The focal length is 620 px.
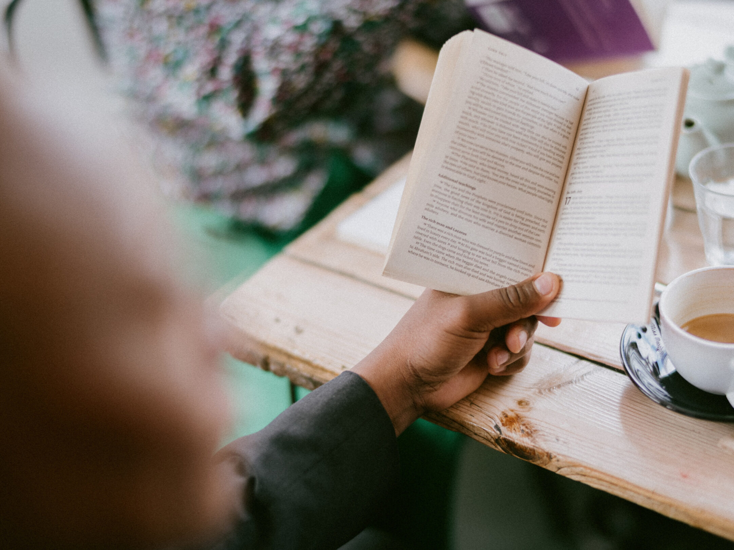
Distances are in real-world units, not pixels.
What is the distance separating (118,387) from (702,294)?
604 millimetres

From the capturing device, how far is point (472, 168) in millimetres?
678

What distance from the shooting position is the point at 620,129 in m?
0.66

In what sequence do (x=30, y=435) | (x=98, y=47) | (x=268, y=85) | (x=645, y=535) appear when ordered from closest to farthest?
(x=30, y=435) < (x=645, y=535) < (x=268, y=85) < (x=98, y=47)

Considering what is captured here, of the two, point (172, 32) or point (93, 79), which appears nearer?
point (172, 32)

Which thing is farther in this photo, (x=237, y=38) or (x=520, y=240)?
(x=237, y=38)

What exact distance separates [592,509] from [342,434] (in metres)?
0.60

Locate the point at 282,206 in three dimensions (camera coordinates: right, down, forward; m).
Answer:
(-0.22, -0.18, 1.61)

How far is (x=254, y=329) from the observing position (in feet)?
2.80

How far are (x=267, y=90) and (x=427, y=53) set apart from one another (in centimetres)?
45

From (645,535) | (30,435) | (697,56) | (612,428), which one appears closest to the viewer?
(30,435)

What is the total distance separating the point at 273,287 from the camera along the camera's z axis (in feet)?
3.03

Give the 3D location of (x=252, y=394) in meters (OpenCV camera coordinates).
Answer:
(-0.22, 0.23, 1.19)

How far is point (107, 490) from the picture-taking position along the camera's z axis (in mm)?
371

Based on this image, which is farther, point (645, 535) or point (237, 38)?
point (237, 38)

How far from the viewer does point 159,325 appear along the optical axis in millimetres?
353

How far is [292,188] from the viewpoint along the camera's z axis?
162 cm

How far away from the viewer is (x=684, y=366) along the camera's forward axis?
64 cm

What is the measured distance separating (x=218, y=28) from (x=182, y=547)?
1.33m

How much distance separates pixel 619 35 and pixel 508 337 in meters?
0.86

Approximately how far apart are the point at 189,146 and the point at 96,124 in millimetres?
1376

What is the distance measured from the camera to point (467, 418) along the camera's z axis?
0.70 meters

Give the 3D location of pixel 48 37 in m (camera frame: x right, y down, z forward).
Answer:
(-1.18, -0.88, 2.29)
